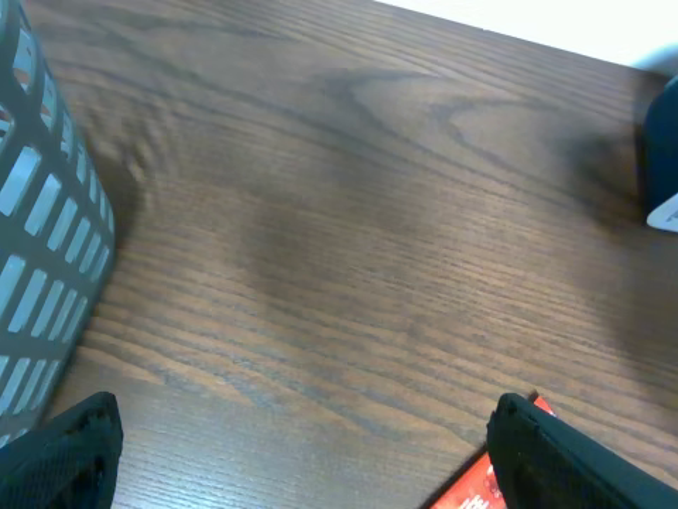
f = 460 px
Which is closer to where the photo was taken from, the surface at (633, 143) or the surface at (414, 440)?
=> The surface at (414, 440).
Which is closer to where the photo was taken from, the surface at (34, 422) or the surface at (575, 91)?
=> The surface at (34, 422).
Which is closer to where the photo was taken from, the surface at (78, 183) or the surface at (321, 284)?
=> The surface at (78, 183).
What distance is the surface at (411, 422) from the camera at?
=> About 30.8cm.
